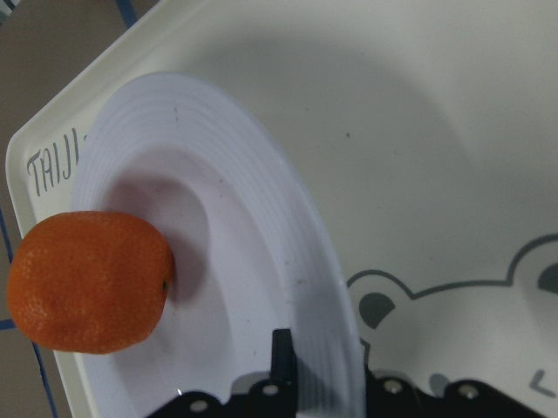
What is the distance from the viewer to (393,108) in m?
0.156

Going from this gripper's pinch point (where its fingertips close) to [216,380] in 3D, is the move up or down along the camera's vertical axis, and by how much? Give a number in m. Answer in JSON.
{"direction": "down", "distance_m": 0.032}

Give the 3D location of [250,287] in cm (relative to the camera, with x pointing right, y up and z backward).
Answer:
(-1.4, -3.7, -19.1)

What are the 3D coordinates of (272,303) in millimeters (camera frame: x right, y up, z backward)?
(-4, -42, -179)

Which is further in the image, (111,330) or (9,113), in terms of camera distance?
(9,113)

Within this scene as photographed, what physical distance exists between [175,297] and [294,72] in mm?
139

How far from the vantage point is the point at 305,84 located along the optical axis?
0.174m

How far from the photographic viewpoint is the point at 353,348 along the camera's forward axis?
13.0 cm

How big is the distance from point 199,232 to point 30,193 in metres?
0.198

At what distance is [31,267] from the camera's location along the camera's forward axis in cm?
20.0

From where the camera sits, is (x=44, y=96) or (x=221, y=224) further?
(x=44, y=96)

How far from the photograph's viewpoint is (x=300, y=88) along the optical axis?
176 mm

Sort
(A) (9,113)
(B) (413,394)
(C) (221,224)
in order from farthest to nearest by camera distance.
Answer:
1. (A) (9,113)
2. (C) (221,224)
3. (B) (413,394)

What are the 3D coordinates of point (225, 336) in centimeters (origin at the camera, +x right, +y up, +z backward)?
(-2.9, -6.7, -21.2)

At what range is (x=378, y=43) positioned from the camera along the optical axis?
155mm

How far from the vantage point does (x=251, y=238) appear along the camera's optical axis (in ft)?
0.594

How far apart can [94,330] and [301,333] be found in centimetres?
11.5

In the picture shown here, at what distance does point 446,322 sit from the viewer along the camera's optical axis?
157 mm

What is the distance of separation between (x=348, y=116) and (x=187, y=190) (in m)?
0.088

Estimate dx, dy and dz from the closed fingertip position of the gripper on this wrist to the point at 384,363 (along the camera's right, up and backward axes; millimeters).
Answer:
(33, -9, -14)

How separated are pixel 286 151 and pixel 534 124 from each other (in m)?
0.096

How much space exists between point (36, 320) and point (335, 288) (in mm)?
153

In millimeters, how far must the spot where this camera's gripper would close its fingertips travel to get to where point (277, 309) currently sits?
25

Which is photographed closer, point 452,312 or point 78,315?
point 452,312

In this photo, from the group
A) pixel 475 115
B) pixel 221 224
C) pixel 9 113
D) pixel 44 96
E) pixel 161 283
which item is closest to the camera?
pixel 475 115

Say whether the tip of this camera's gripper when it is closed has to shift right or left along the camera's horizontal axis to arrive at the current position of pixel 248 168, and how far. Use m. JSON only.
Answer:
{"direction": "left", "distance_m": 0.024}

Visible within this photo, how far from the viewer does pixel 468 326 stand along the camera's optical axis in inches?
6.03
